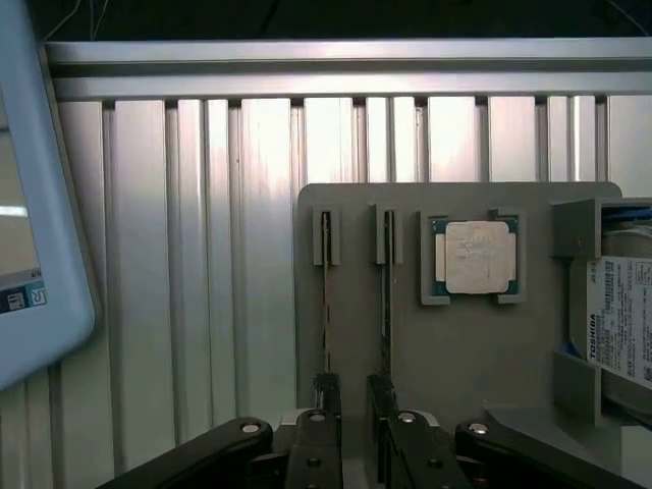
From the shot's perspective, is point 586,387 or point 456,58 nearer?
point 586,387

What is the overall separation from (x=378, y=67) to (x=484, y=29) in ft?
3.426

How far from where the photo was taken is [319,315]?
0.252 meters

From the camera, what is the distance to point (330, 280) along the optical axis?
0.251 meters

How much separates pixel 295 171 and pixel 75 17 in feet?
3.975

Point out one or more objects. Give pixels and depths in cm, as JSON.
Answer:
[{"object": "silver processor chip", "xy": [477, 257], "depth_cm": 23.9}, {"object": "hard drive", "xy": [621, 316], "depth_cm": 20.4}]

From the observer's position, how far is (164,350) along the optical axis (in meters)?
0.255

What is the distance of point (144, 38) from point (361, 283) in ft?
3.751

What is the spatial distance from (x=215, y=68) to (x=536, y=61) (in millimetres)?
209

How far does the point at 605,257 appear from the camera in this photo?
21.5cm

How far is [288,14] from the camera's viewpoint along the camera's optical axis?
106.3 centimetres

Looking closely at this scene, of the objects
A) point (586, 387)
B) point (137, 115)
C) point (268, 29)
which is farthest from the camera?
point (268, 29)

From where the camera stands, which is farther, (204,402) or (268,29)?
(268,29)

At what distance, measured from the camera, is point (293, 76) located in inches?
10.14

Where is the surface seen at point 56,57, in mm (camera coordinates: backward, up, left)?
(-252, 122, 170)

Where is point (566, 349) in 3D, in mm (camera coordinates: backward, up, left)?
(-252, -64, -154)

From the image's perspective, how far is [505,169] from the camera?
0.849 feet

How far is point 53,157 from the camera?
224 mm
